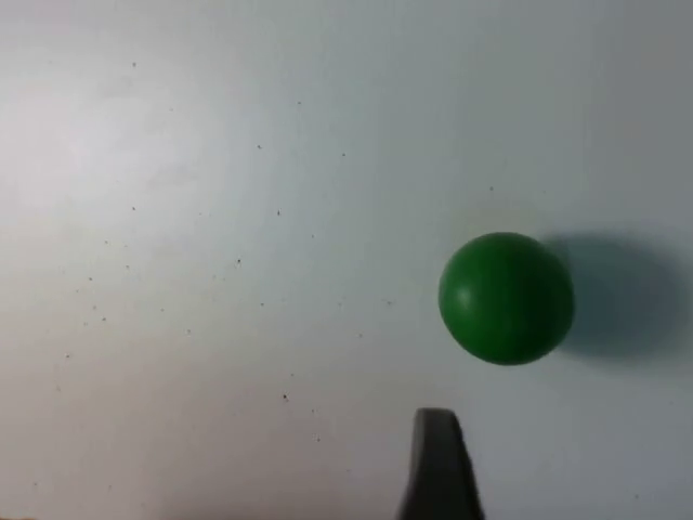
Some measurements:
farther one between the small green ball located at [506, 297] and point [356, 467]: point [356, 467]
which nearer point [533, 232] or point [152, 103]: point [533, 232]
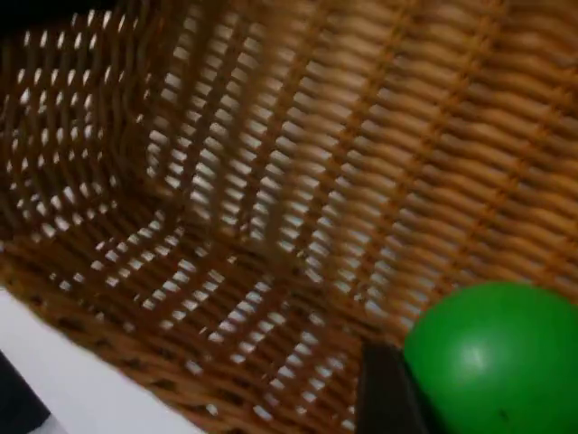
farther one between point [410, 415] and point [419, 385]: point [419, 385]
